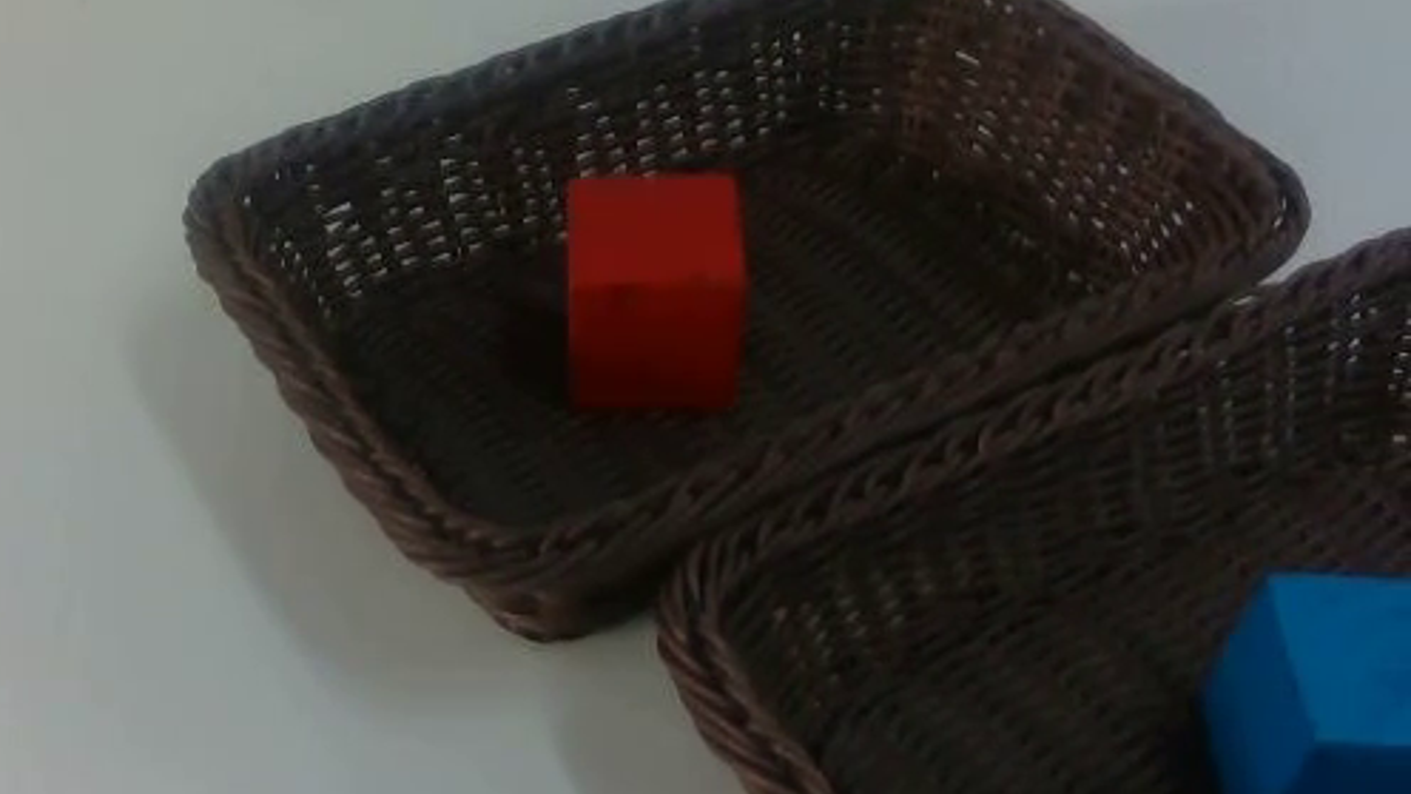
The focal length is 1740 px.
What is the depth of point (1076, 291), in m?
0.554
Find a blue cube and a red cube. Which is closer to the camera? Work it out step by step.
Blue cube: pixel (1307, 698), depth ≈ 39.6 cm
Red cube: pixel (655, 243), depth ≈ 49.0 cm
Compare the depths: 39.6 < 49.0
Closer to the camera: blue cube
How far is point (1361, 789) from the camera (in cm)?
40.2
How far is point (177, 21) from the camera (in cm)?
68.7
